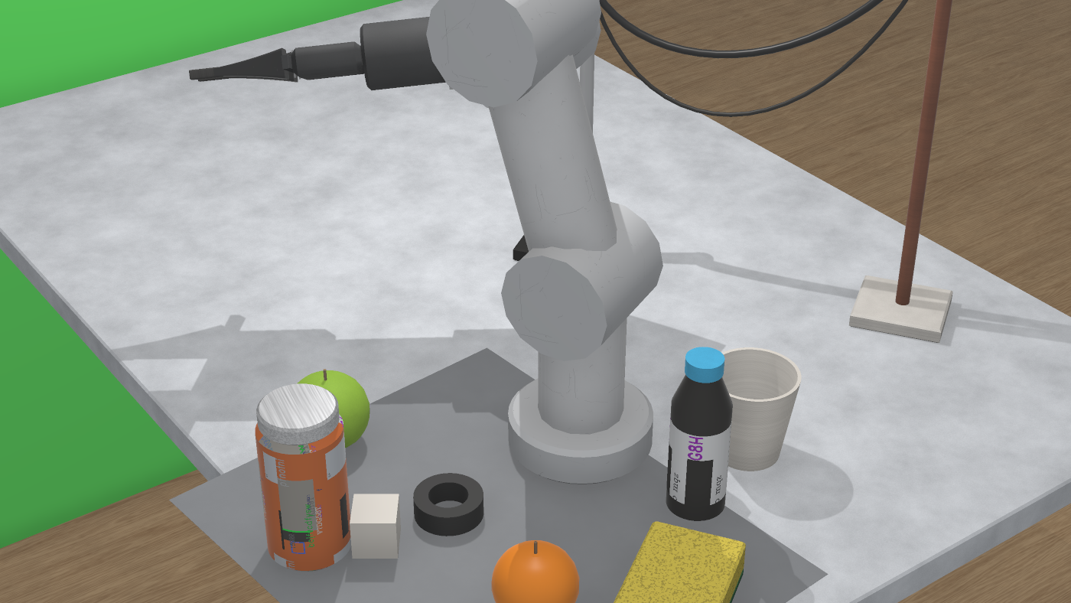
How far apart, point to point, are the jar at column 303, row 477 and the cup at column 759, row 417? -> 1.2 feet
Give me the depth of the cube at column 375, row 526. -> 4.2 feet
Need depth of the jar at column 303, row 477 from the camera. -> 4.1 feet
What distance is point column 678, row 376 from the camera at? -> 5.0 feet
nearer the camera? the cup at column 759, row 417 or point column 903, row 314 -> the cup at column 759, row 417
